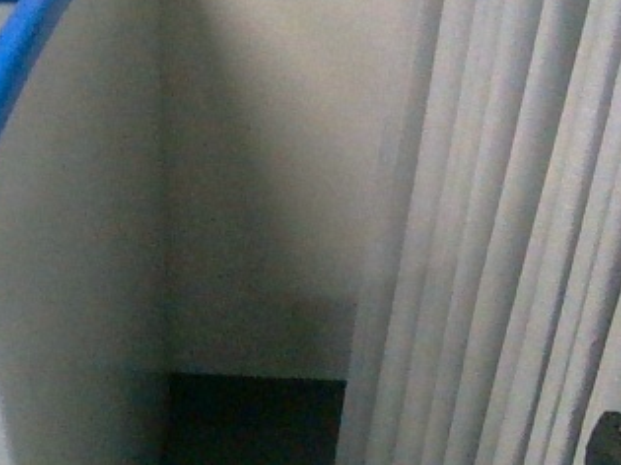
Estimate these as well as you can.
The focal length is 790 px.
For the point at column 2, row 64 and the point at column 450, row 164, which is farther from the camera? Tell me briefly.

The point at column 450, row 164, by depth.

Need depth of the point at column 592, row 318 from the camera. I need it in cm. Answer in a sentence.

The point at column 592, row 318 sits about 53.4 cm away.

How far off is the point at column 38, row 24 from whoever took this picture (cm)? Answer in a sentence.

I'd say 55.8 cm.

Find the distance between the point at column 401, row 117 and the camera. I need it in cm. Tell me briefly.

81.3 cm from the camera.

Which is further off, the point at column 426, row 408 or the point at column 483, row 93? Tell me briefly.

The point at column 426, row 408, by depth.

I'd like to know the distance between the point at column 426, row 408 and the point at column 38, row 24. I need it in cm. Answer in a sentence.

That's roughly 53.7 cm.

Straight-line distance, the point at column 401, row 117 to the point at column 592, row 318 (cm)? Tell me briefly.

Best guess: 34.0 cm.

